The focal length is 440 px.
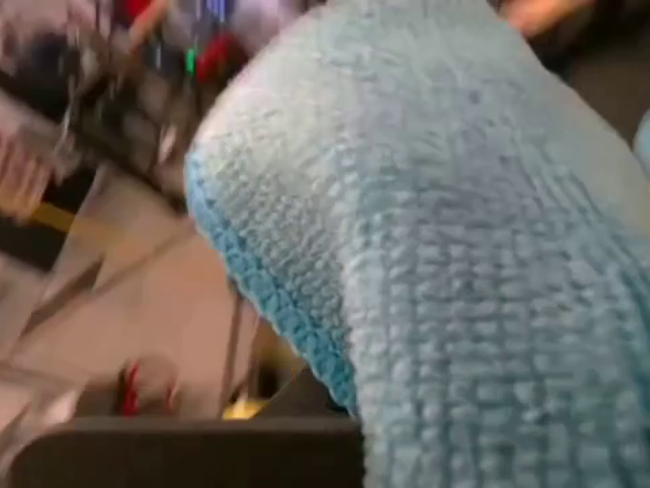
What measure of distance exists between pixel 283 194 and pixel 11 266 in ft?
19.47

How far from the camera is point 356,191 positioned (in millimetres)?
63

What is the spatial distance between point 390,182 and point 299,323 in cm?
2.8

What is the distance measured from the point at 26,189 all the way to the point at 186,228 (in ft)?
11.18

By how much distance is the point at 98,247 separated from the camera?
4.65 m

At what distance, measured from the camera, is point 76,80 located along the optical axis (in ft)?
12.21

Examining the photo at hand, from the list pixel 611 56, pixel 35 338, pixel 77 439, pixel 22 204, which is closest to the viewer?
pixel 77 439

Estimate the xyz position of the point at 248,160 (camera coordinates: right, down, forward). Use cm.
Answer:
(-1.2, -1.4, 7.2)

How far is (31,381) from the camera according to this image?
2.68m

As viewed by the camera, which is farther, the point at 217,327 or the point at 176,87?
the point at 176,87

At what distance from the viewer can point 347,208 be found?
6.3 centimetres

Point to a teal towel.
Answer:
(470,258)

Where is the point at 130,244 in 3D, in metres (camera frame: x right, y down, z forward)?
(-1.749, 0.006, 3.997)

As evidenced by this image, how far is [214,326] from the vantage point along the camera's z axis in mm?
2353

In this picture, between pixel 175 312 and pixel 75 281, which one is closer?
pixel 175 312

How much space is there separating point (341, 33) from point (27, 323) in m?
5.82

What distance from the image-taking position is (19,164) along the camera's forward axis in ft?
18.07

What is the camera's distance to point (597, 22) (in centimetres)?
46.4
